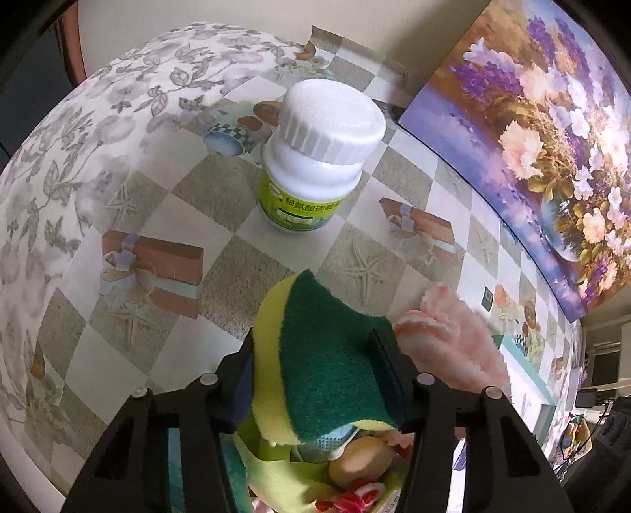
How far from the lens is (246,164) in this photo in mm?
187

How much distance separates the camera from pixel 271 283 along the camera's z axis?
0.169m

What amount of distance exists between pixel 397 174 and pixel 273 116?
5.66 inches

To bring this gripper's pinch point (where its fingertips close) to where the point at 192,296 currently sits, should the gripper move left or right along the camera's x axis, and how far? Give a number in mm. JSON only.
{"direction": "left", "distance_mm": 83}

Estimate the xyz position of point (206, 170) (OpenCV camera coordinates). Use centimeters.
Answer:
(-9.0, -8.5, 17.6)

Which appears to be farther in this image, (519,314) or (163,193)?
(519,314)

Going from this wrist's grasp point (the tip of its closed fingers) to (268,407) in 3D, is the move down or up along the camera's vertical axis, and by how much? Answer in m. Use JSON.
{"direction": "down", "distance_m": 0.023}

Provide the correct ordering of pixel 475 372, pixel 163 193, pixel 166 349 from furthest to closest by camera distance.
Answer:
pixel 163 193, pixel 166 349, pixel 475 372

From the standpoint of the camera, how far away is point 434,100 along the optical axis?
0.703 ft

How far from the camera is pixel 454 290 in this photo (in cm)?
21.5

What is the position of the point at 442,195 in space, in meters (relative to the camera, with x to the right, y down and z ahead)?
(0.150, -0.089, 0.246)

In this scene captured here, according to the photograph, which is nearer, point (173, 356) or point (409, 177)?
point (173, 356)

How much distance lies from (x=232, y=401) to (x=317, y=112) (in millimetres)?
116

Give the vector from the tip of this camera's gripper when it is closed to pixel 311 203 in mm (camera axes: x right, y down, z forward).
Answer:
(-1, -73, 1)

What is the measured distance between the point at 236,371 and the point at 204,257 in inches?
4.10

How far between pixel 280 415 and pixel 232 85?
0.314 m

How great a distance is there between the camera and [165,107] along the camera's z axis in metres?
0.180

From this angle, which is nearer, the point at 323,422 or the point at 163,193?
the point at 323,422

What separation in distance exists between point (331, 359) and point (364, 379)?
0.019 m

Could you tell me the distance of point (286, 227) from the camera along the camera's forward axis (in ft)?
0.539

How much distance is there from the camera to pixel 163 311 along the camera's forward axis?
142 millimetres

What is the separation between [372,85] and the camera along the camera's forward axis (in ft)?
0.863

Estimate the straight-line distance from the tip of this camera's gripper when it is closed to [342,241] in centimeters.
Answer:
8.8

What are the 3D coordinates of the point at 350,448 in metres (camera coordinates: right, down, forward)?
(0.025, 0.122, 0.133)

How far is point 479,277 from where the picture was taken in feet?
0.760

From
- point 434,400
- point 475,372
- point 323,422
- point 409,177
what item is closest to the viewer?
point 434,400

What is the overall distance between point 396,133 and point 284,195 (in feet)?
0.703
